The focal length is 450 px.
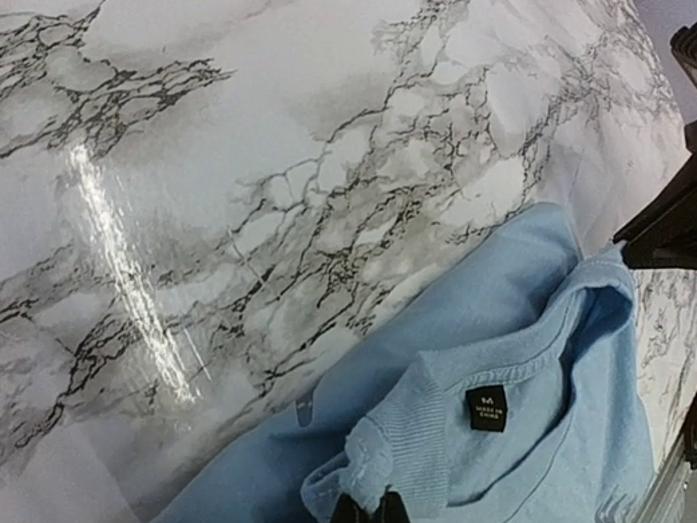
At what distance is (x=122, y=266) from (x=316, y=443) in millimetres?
83

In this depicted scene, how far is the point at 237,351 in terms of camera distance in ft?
0.473

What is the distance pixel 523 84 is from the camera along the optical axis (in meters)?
0.249

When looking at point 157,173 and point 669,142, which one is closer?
point 157,173

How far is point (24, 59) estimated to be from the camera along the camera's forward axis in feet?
0.378

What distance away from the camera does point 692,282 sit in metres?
0.381

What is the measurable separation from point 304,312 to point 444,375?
0.055 metres

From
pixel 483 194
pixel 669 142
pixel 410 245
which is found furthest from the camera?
pixel 669 142

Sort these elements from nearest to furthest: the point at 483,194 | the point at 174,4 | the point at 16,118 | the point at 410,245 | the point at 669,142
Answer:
the point at 16,118
the point at 174,4
the point at 410,245
the point at 483,194
the point at 669,142

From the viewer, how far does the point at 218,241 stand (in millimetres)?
145

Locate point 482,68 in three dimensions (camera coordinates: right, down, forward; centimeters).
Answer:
(7.4, -10.8, 23.0)

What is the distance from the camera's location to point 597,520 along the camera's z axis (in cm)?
21.3

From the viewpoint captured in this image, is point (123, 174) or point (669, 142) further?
point (669, 142)

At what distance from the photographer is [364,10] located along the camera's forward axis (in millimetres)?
191

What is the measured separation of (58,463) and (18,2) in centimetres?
15.6

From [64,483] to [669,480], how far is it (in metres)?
0.473

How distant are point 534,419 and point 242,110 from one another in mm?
184

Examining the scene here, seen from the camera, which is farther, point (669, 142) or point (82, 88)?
point (669, 142)

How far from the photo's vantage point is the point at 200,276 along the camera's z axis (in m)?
0.141

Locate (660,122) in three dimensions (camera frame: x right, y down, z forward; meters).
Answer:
(0.333, -0.154, 0.390)

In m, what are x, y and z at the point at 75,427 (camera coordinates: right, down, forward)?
(-0.083, 0.049, 0.114)

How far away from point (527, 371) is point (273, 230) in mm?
117

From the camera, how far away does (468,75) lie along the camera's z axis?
222mm
